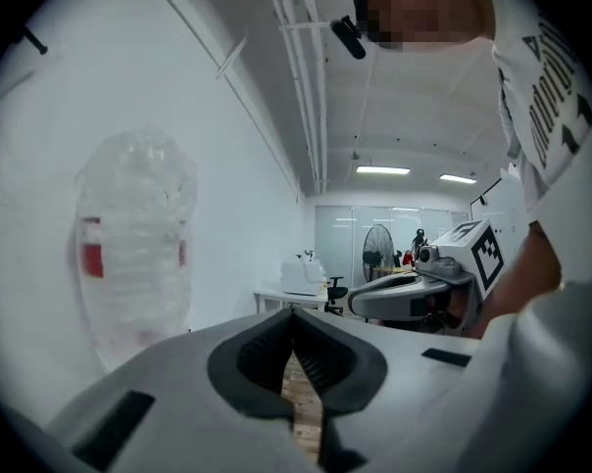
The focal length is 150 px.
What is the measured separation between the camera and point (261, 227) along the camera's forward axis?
4.171 feet

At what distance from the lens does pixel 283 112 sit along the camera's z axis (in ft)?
6.110

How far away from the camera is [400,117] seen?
1.922 metres

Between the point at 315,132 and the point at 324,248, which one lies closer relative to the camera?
the point at 315,132

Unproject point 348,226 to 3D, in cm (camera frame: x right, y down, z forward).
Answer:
(126.8, -23.8, 347.2)

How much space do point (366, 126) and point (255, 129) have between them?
2.447 m

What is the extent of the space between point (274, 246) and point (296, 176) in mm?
1674

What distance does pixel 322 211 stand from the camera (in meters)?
3.614

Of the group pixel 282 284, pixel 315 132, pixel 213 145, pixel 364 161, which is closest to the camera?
pixel 213 145

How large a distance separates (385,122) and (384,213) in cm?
203.0

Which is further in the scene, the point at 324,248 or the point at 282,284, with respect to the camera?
the point at 324,248

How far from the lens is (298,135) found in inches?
98.56

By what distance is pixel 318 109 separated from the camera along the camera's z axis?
1480 millimetres

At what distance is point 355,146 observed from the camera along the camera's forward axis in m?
2.594

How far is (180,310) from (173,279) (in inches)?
3.28

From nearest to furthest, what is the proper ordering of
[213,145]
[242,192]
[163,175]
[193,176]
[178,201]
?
1. [163,175]
2. [178,201]
3. [193,176]
4. [213,145]
5. [242,192]

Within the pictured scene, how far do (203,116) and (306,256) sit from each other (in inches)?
44.08

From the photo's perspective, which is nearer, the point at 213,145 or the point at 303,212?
the point at 213,145

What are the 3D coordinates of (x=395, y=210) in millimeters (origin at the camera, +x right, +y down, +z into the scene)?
(2475, -662, 3284)

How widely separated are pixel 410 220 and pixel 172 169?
14.124ft

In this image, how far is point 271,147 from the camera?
55.07 inches

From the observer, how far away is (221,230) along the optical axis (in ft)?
2.490

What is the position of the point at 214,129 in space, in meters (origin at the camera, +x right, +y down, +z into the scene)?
(-0.428, -0.570, 0.621)
